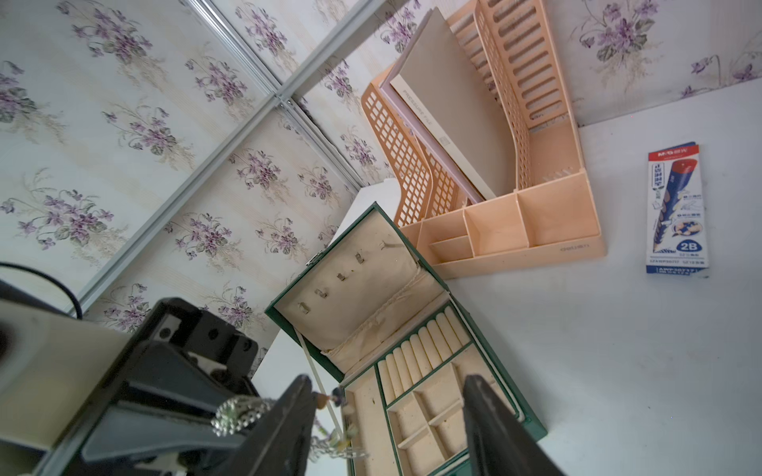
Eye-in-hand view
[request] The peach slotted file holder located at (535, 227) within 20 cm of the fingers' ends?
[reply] no
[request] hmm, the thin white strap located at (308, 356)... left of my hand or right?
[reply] left
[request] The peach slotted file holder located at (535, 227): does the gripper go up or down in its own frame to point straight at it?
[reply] down
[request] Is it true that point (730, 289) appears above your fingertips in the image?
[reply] yes
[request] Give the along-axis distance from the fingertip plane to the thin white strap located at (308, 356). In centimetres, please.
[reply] approx. 22.6 cm
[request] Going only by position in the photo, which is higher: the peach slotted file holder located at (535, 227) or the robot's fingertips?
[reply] the peach slotted file holder located at (535, 227)
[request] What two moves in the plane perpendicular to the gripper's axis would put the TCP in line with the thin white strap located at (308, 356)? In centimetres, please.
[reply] 11.8 cm left, 24.8 cm down
